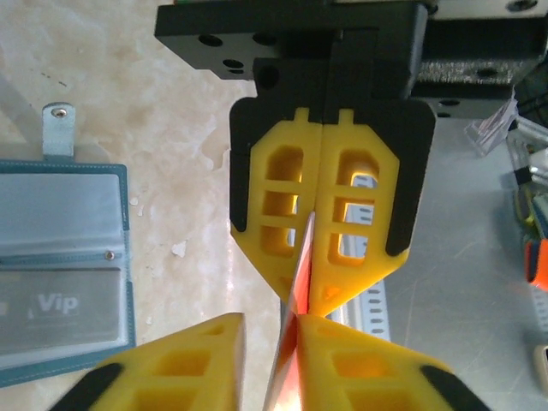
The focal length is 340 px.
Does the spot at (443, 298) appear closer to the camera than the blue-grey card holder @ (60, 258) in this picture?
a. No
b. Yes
a.
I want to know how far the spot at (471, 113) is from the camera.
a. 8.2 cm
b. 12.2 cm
b.
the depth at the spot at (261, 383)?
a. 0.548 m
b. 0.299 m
b.
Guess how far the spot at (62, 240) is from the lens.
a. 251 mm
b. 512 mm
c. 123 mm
a.
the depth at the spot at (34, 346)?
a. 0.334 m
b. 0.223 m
b.
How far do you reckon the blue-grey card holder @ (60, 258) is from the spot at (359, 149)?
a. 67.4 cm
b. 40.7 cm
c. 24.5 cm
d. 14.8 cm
c.
